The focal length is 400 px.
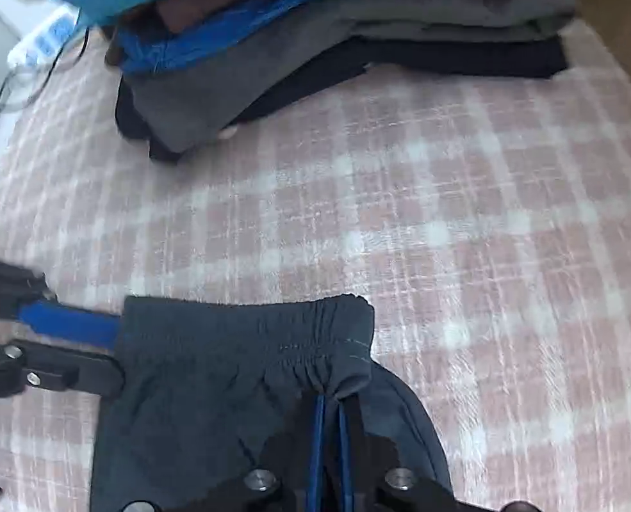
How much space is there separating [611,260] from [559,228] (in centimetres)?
3.6

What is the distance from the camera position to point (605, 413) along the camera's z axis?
14.5 cm

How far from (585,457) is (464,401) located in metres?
0.07

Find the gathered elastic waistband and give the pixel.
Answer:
(291, 321)

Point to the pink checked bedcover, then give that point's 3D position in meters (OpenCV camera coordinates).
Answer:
(490, 257), at (0.091, -0.001, 0.192)

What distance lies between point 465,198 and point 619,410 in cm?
14.4

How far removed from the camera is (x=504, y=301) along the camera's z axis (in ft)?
0.59

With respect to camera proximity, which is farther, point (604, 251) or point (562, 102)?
point (562, 102)

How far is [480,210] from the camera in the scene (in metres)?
0.20

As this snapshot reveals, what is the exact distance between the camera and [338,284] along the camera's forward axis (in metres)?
0.21

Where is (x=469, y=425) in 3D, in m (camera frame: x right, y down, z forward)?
(0.073, 0.079, 0.163)

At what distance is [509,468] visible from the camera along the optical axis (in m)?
0.15

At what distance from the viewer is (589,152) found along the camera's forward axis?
199 millimetres

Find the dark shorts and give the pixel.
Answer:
(227, 385)

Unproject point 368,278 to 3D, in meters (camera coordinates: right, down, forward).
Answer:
(0.028, 0.012, 0.204)

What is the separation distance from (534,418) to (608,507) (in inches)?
2.72

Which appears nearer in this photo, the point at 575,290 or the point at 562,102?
the point at 575,290

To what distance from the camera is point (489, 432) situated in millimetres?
159

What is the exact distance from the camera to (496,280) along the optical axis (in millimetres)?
186

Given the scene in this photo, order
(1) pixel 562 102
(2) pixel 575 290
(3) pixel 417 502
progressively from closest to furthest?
(3) pixel 417 502 → (2) pixel 575 290 → (1) pixel 562 102
